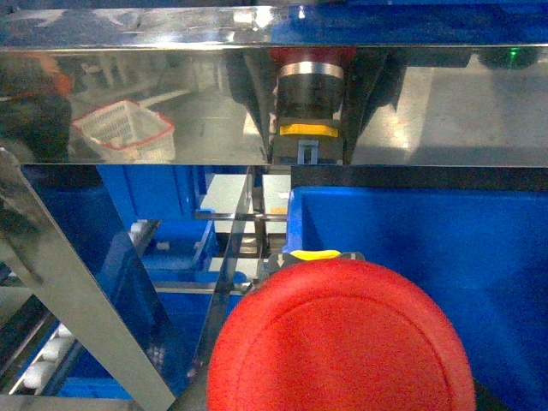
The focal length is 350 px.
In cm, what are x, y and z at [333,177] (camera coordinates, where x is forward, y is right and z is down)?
(45.7, 6.7, -4.6)

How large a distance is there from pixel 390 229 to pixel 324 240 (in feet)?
0.299

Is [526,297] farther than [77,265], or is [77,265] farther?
[526,297]

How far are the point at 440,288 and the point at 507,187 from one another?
0.177 m

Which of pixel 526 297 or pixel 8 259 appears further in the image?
pixel 526 297

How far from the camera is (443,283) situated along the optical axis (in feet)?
1.741

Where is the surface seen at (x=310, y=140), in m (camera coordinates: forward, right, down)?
(0.118, 0.009, -0.024)

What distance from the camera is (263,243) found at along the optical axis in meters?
1.191

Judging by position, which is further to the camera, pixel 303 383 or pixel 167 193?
pixel 167 193

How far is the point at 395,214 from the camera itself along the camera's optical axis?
1.510 feet

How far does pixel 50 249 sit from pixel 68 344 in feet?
1.399

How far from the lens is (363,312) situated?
65 millimetres

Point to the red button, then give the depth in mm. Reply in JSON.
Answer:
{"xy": [342, 338], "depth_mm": 64}

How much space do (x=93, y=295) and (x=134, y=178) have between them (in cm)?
53.4

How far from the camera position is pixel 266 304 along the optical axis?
0.068 m

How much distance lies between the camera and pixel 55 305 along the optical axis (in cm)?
17.7

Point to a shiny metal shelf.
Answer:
(172, 103)

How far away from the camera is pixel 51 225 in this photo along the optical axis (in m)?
0.136

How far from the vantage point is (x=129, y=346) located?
0.210 metres
